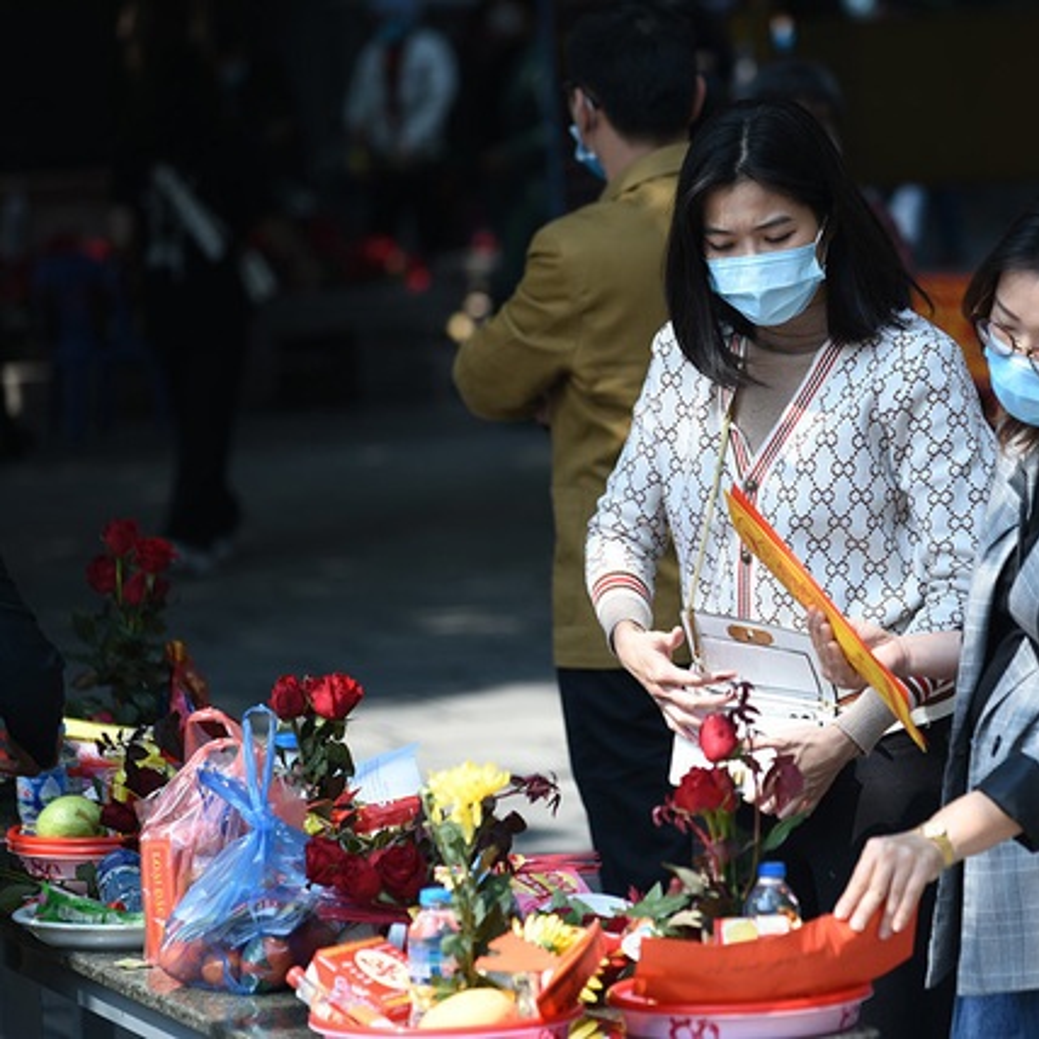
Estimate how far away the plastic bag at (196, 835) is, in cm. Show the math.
Opposite edges: (210, 707), (152, 964)
Actual span: about 36.0 cm
Span in the image = sqrt((210 - 152)^2 + (964 - 707)^2) = 263 px
Focal length: about 5470 px
Distance = focal length * actual span / span in the image = 5470 * 36.0 / 263 = 748.7 cm
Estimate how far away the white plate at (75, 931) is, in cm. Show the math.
Opposite edges: (11, 919), (144, 935)
Actual span: about 19.1 cm
Span in the image = sqrt((144 - 11)^2 + (935 - 919)^2) = 134 px
Distance = focal length * actual span / span in the image = 5470 * 19.1 / 134 = 779.7 cm
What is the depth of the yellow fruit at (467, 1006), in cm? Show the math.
Opposite edges: (420, 1018), (517, 1013)
Actual span: about 10.8 cm
Span in the image = sqrt((517 - 420)^2 + (1018 - 1013)^2) = 97 px
Distance = focal length * actual span / span in the image = 5470 * 10.8 / 97 = 609.0 cm
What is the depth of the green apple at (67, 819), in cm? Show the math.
Opposite edges: (35, 822), (100, 821)
Actual span: about 10.0 cm
Span in the image = sqrt((100 - 35)^2 + (822 - 821)^2) = 65 px
Distance = focal length * actual span / span in the image = 5470 * 10.0 / 65 = 841.5 cm
